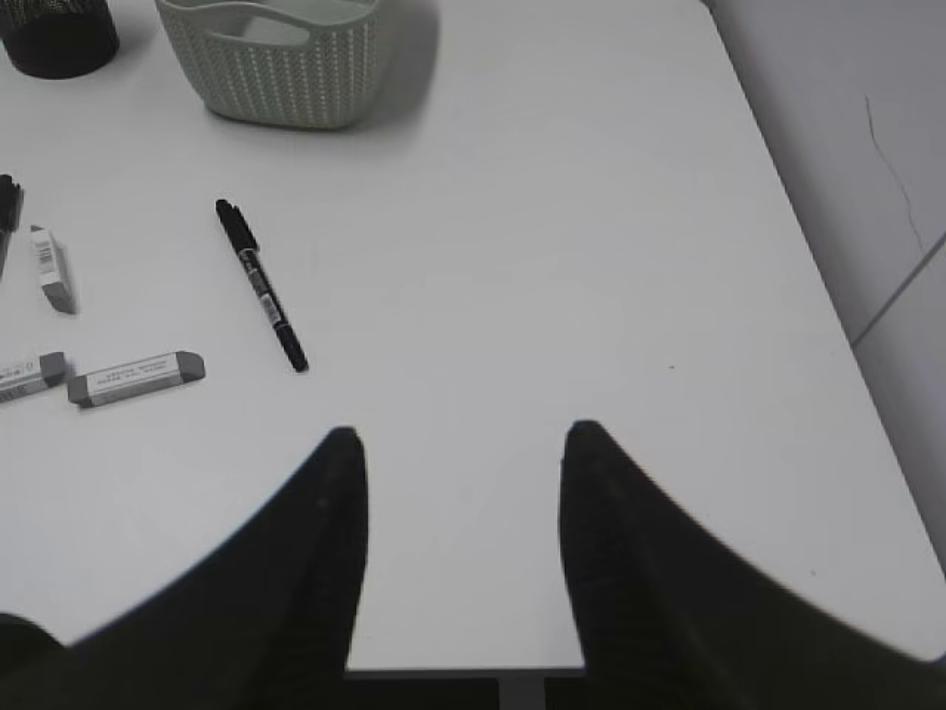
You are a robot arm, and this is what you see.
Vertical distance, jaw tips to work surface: 0.226 meters
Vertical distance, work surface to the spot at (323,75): 0.053 meters
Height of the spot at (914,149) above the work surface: 0.072 meters
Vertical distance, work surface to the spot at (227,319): 0.000 meters
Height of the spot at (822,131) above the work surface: 0.027 meters
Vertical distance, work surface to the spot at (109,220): 0.000 meters
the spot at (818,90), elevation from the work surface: 0.039 meters
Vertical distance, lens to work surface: 0.338 meters
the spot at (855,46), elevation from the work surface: 0.078 meters
